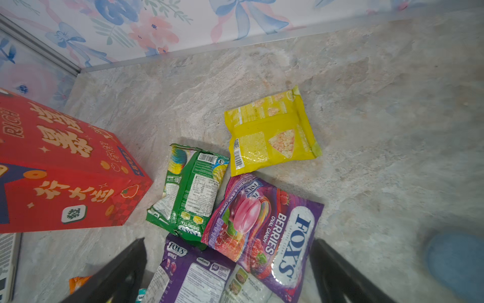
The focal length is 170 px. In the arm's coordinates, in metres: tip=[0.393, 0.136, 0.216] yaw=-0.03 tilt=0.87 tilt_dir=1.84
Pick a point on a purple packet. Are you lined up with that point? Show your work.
Purple packet: at (261, 225)
Spot straight below the gripper: (264, 229)
Error right in the image ≈ -0.005 m
Error up in the image ≈ 0.005 m
Image right, in the arm's axes = (cos(yaw), sin(yaw)) = (cos(-0.03), sin(-0.03)) = (1.000, -0.030)
Image up, in the arm's axes = (-sin(yaw), cos(yaw)) = (0.030, 1.000)
Move = error right · image right + error up · image up = -0.005 · (1.000, -0.030) + 0.005 · (0.030, 1.000) = (-0.005, 0.005) m
Goal = tip + move = (0.393, 0.136) + (-0.005, 0.005) = (0.388, 0.141) m
Length of the move = √((-0.005)² + 0.005²) = 0.007 m
Lined up (within 0.02 m)? 0.007 < 0.02, so yes
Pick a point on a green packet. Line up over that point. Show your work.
Green packet: at (180, 212)
Spot straight below the gripper: (264, 229)
Error right in the image ≈ -0.144 m
Error up in the image ≈ 0.024 m
Image right, in the arm's axes = (cos(yaw), sin(yaw)) = (cos(-0.03), sin(-0.03)) = (1.000, -0.030)
Image up, in the arm's axes = (-sin(yaw), cos(yaw)) = (0.030, 1.000)
Move = error right · image right + error up · image up = -0.144 · (1.000, -0.030) + 0.024 · (0.030, 1.000) = (-0.143, 0.028) m
Goal = tip + move = (0.393, 0.136) + (-0.143, 0.028) = (0.250, 0.164) m
Length of the move = √((-0.143)² + 0.028²) = 0.146 m
Lined up to begin with (within 0.02 m)? 0.146 ≥ 0.02, so no
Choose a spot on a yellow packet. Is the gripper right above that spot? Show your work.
Yellow packet: at (268, 125)
Spot straight below the gripper: (264, 229)
Error right in the image ≈ 0.017 m
Error up in the image ≈ 0.150 m
Image right, in the arm's axes = (cos(yaw), sin(yaw)) = (cos(-0.03), sin(-0.03)) = (1.000, -0.030)
Image up, in the arm's axes = (-sin(yaw), cos(yaw)) = (0.030, 1.000)
Move = error right · image right + error up · image up = 0.017 · (1.000, -0.030) + 0.150 · (0.030, 1.000) = (0.022, 0.149) m
Goal = tip + move = (0.393, 0.136) + (0.022, 0.149) = (0.415, 0.285) m
Length of the move = √(0.022² + 0.149²) = 0.151 m
Lined up (within 0.02 m)? 0.151 ≥ 0.02, so no
